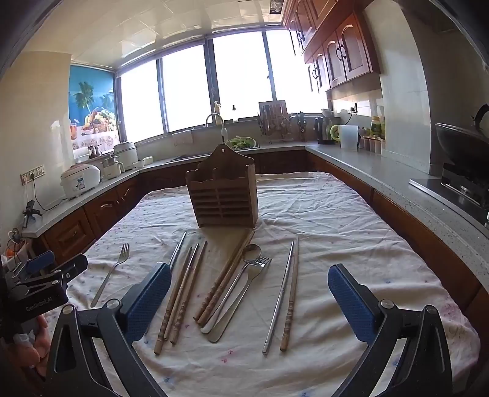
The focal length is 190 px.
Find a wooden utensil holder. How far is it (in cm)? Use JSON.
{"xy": [221, 186], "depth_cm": 39.4}
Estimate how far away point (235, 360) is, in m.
0.154
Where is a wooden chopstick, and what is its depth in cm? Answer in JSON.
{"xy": [179, 320], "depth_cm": 20.5}
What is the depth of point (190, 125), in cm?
199.6
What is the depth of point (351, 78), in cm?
80.6
